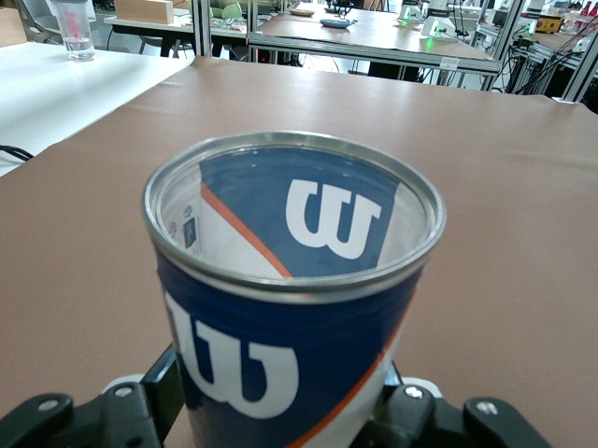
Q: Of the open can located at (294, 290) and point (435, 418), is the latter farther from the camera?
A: yep
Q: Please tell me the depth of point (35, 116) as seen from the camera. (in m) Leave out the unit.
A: 0.66
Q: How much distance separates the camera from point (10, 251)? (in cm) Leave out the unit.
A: 36
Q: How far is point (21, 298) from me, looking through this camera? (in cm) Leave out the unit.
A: 31
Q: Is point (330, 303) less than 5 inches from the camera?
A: yep
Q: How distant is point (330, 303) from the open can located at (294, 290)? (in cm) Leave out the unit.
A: 1
